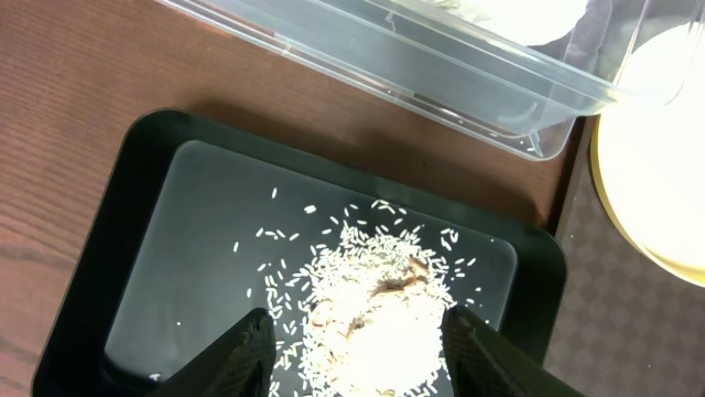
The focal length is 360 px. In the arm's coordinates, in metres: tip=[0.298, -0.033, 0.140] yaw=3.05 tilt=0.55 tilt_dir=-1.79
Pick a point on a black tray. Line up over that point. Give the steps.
Black tray: at (167, 169)
Going straight down, the gripper lands at: (335, 268)
Error right in the image ≈ -0.113 m
Error up in the image ≈ 0.064 m
Image right, in the arm's axes = (cos(yaw), sin(yaw)) = (cos(3.05), sin(3.05)) = (-0.996, 0.091)
Image up, in the arm's axes = (-sin(yaw), cos(yaw)) = (-0.091, -0.996)
Move = error right × image right + error up × image up = -0.113 × (-0.996, 0.091) + 0.064 × (-0.091, -0.996) = (0.107, -0.074) m
Goal = tip + move = (0.298, -0.033) + (0.107, -0.074) = (0.405, -0.107) m
Length of the move = √(0.107² + (-0.074)²) = 0.130 m
Lined up before the move (within 0.02 m)? 0.130 ≥ 0.02, so no
